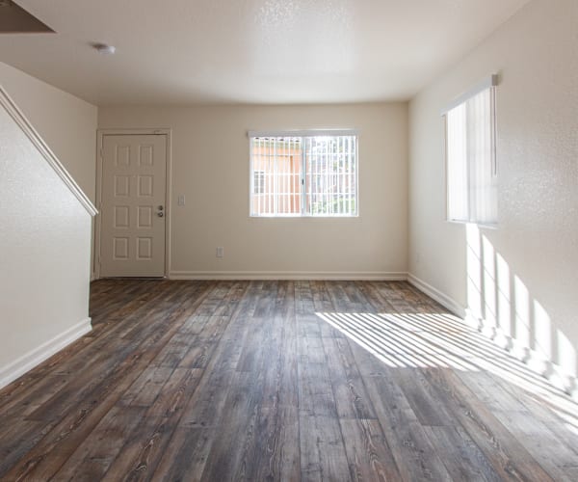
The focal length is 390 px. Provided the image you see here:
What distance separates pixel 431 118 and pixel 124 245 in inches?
171

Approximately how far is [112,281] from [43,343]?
2.94 metres

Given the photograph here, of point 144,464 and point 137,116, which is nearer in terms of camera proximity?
point 144,464

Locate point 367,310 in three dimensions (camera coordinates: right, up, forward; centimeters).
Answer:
(77, -69, 384)

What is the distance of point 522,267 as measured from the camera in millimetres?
2629

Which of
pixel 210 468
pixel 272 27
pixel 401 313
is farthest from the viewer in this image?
pixel 401 313

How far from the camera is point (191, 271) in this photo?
18.1 ft

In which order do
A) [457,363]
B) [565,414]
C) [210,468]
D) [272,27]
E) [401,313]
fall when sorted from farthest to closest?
1. [401,313]
2. [272,27]
3. [457,363]
4. [565,414]
5. [210,468]

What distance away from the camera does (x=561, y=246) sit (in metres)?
2.25

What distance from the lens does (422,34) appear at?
316 cm

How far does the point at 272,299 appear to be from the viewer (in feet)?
14.1

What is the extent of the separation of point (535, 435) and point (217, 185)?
15.1 ft

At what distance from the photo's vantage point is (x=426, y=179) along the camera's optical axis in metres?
4.66

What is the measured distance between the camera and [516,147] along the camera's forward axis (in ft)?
8.89

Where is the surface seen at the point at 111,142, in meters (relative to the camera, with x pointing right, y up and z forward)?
(-2.50, 1.39, 5.48)

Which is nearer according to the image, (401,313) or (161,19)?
(161,19)

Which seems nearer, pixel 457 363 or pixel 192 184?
pixel 457 363

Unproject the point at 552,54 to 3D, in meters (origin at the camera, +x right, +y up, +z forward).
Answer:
(1.58, 1.12, 2.33)

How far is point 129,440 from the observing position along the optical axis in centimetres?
164

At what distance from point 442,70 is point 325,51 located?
4.49ft

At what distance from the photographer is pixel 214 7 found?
8.96 feet

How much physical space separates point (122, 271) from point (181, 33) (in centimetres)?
351

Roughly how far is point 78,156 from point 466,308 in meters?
4.96
